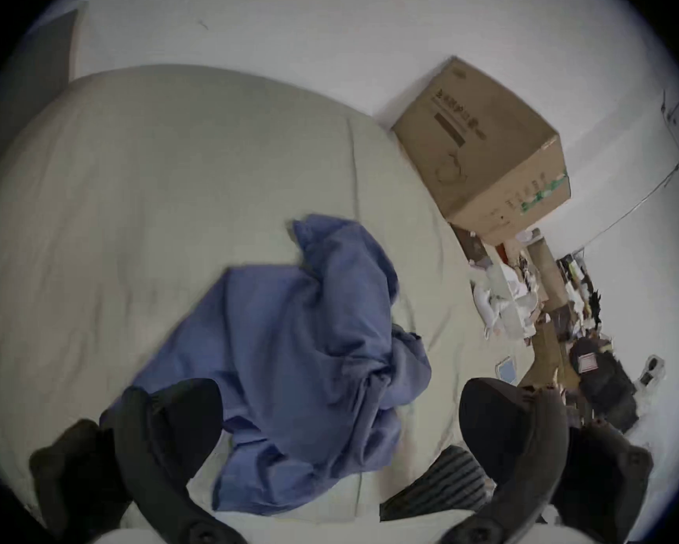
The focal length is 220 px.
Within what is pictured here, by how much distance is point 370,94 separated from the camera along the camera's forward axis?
77.3 cm

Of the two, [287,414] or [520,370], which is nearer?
[287,414]

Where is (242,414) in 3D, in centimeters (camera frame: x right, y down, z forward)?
(-9.9, 14.3, 18.2)

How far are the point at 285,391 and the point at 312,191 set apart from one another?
0.336m

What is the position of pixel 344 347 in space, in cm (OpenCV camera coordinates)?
(0.5, 7.5, 21.4)

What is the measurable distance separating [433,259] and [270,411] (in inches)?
18.81

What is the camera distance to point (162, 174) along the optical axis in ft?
0.837

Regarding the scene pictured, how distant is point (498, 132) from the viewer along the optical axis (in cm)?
50.5

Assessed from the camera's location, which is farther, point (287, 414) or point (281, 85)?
point (281, 85)

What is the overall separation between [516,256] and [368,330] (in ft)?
4.040

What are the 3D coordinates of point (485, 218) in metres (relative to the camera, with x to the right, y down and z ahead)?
(0.549, -0.204, 0.713)

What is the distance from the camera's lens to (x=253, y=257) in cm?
28.1

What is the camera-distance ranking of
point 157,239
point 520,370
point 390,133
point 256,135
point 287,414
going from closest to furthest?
1. point 287,414
2. point 157,239
3. point 256,135
4. point 520,370
5. point 390,133

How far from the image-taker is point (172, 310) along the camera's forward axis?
0.200m

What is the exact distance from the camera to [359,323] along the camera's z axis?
22.3 centimetres

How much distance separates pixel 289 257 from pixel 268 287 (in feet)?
0.230

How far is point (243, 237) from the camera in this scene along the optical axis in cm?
28.6

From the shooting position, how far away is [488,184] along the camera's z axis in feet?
1.847

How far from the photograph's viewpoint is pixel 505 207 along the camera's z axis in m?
0.653

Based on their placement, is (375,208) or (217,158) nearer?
(217,158)

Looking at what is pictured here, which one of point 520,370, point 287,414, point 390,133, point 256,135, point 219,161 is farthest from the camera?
point 390,133

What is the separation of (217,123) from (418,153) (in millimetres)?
753

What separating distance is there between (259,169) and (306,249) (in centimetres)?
18.3
